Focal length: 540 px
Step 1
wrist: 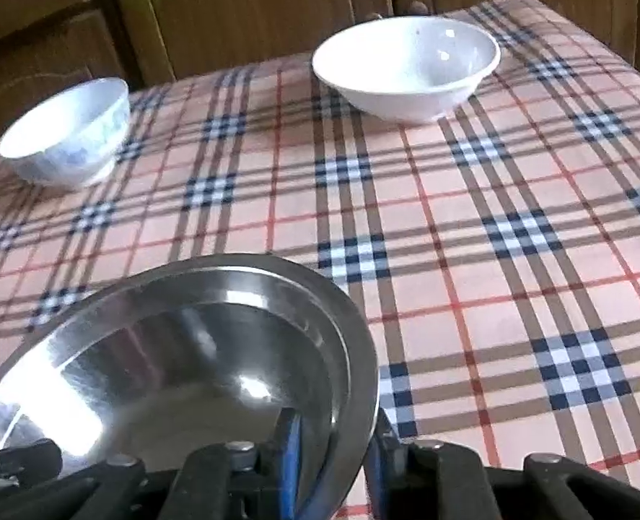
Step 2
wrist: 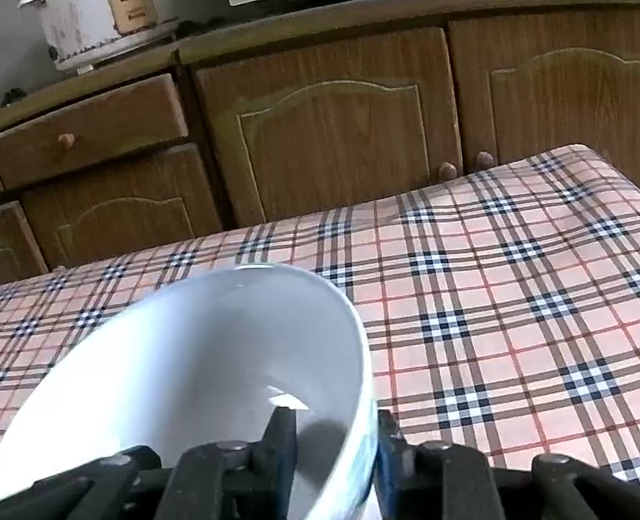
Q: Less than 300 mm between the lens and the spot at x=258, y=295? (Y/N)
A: Y
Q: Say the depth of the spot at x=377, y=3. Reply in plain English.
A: 681 mm.
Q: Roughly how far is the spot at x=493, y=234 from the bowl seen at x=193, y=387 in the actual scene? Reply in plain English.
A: Somewhere around 469 mm.
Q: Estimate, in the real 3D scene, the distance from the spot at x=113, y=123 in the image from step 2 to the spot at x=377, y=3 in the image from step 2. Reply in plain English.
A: I get 428 mm.
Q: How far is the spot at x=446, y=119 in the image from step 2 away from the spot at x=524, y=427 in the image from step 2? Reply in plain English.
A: Close to 519 mm.
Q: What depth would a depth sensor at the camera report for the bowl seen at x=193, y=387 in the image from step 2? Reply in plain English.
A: Looks like 173 mm.
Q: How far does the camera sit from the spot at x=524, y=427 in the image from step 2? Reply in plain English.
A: It's roughly 345 mm from the lens.
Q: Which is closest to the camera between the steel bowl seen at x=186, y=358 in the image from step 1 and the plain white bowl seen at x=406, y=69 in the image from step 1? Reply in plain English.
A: The steel bowl.
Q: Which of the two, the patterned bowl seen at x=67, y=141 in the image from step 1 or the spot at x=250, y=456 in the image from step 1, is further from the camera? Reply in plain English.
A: The patterned bowl seen at x=67, y=141 in the image from step 1 is the more distant one.
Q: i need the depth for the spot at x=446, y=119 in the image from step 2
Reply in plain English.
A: 751 mm.
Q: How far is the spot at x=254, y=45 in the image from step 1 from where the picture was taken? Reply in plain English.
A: Maybe 698 mm.
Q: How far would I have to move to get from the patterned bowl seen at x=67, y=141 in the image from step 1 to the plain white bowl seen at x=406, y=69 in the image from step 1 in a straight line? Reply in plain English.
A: Around 293 mm.
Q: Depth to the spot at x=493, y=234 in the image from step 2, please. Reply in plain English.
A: It's about 574 mm away.
